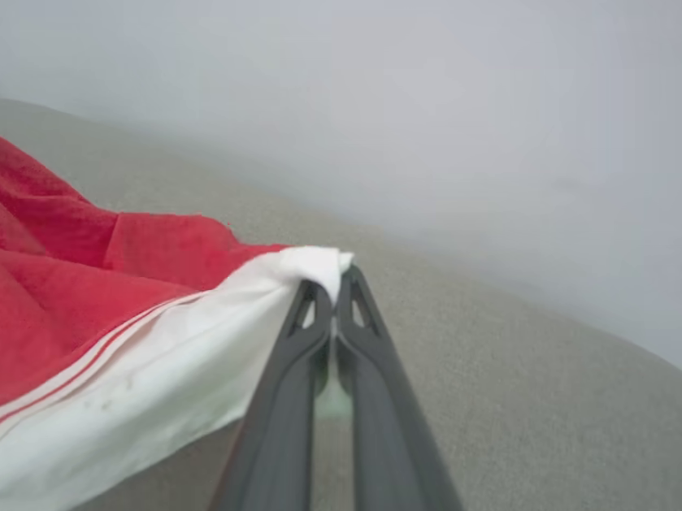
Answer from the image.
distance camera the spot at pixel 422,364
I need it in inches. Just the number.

13.5

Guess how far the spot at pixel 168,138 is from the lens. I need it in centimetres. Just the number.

75.9

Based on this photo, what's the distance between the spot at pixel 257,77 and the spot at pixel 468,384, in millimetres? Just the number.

524

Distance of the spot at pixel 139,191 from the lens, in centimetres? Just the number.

45.9

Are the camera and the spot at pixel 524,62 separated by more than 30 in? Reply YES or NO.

NO.

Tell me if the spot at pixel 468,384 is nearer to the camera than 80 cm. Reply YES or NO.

YES.

